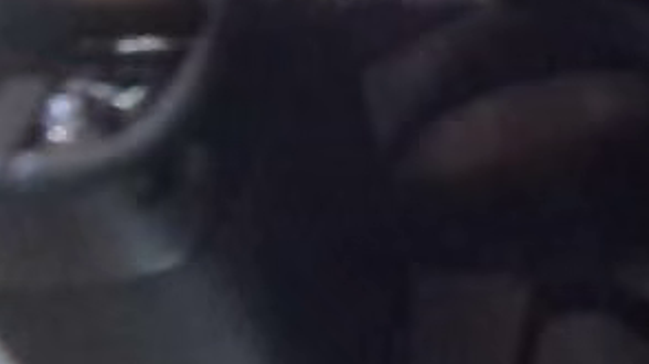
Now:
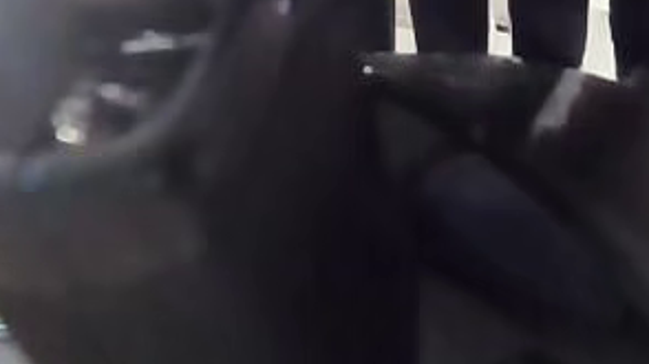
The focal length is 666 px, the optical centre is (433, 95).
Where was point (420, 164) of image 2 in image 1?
moved
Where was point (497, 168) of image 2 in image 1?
moved
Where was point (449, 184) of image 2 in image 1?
moved
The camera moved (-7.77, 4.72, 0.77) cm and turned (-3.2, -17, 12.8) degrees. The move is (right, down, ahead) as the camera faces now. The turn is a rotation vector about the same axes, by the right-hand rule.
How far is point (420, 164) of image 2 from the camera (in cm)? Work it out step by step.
Same point in image 1: it moved, so can't triangulate
Depth by eye: about 6.9 cm
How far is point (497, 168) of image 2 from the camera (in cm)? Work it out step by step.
Same point in image 1: it moved, so can't triangulate
Depth by eye: about 6.7 cm
